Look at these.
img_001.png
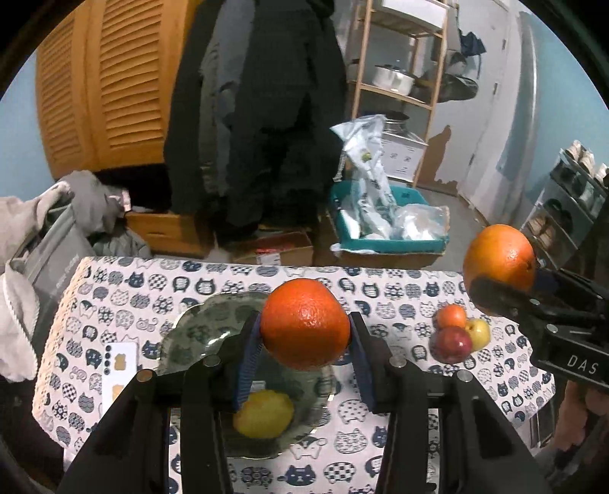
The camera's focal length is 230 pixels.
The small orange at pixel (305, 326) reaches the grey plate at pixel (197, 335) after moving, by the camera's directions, 17 centimeters left, 10 centimeters down and 24 centimeters forward.
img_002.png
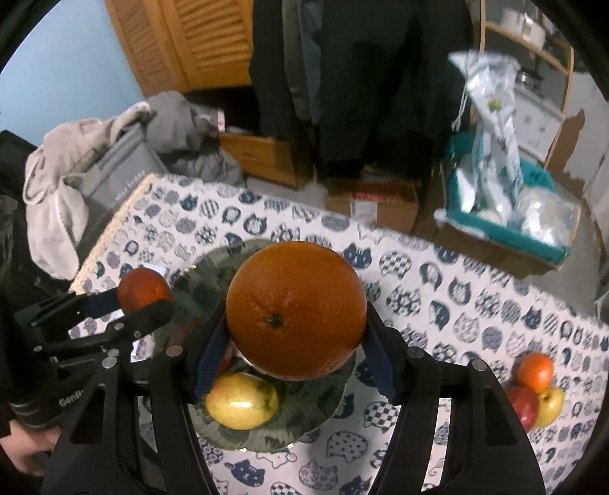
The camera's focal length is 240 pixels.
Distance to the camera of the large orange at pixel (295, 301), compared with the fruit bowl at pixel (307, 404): closer.
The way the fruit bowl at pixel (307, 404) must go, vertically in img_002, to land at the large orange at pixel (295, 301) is up.
